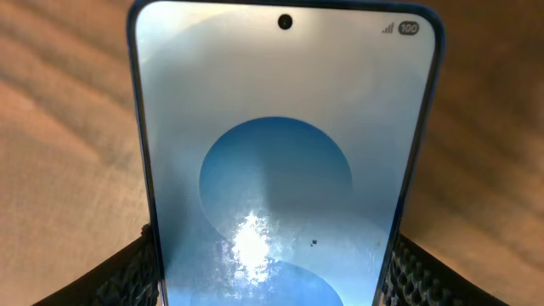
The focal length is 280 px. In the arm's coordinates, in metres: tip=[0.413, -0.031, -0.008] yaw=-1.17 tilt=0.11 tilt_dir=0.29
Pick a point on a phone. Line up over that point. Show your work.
Phone: at (284, 85)
Where the gripper would land: (271, 250)
Error right in the picture ≈ 0.003 m
Error up in the picture ≈ 0.056 m
Picture right, in the arm's axes = (cos(yaw), sin(yaw)) = (cos(-1.17), sin(-1.17)) = (0.390, -0.921)
Picture up, in the arm's axes = (-sin(yaw), cos(yaw)) = (0.921, 0.390)
Move = error right · picture right + error up · picture up = 0.003 · (0.390, -0.921) + 0.056 · (0.921, 0.390) = (0.053, 0.019) m
Target = tip + move = (0.413, -0.031) + (0.053, 0.019) = (0.466, -0.012) m
Length of the move = √(0.053² + 0.019²) = 0.056 m
Lined up already (within 0.02 m)? 0.056 ≥ 0.02, so no
